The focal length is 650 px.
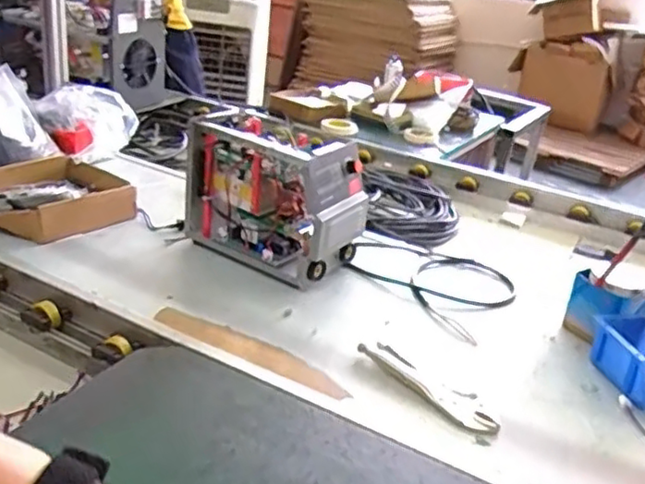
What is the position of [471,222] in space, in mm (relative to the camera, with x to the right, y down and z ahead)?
(400, -53, 1752)

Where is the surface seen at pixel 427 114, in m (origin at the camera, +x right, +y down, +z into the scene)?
(0.353, -0.427, 2.197)

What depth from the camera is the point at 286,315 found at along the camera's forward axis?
3.334ft

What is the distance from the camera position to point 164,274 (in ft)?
3.72

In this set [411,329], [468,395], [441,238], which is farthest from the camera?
[441,238]

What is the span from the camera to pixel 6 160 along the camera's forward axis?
1321mm

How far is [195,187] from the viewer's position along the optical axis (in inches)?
47.09

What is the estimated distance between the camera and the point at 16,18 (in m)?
2.15

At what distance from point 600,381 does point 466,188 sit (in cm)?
94.2

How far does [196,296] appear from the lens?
1077 millimetres

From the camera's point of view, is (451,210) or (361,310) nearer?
(361,310)

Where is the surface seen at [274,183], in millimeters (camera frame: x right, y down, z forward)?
(-80, -99, 1103)

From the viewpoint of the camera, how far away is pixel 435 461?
0.75 metres

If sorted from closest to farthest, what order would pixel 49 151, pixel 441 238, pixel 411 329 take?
pixel 411 329 < pixel 49 151 < pixel 441 238

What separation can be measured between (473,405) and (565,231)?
0.96 metres

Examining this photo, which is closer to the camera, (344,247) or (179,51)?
(344,247)

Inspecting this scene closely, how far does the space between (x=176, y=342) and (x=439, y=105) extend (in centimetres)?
154.0

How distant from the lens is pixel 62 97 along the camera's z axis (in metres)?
1.50

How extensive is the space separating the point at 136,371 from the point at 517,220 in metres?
1.20

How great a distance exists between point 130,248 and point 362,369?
525mm

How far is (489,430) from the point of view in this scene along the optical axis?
0.81 meters

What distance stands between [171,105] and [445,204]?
110.1 centimetres
